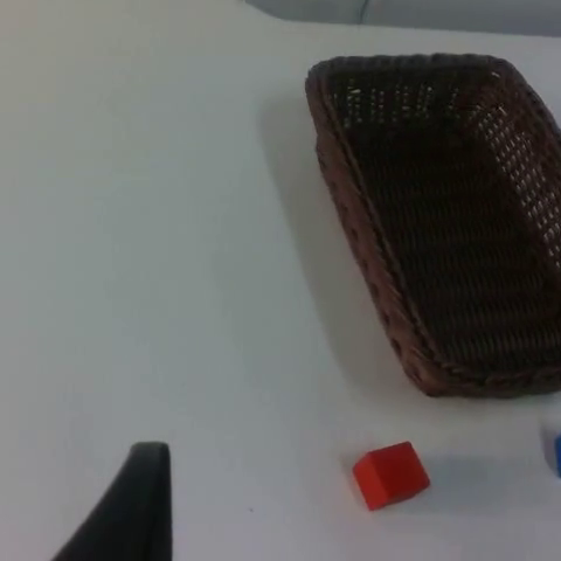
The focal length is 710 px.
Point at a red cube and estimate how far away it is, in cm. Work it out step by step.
Position in the image: (392, 475)
Endpoints: (359, 489), (420, 460)
Size in pixels = sqrt((420 - 359)^2 + (489 - 460)^2) = 68 px
Physical size: about 4.0 cm
Depth = focal length * physical size / size in pixels = 710 * 4.0 / 68 = 41.8 cm
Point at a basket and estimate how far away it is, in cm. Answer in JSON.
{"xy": [357, 221], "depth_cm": 51.9}
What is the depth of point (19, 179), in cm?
54.4
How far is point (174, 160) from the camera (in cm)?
57.6
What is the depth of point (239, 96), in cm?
62.9
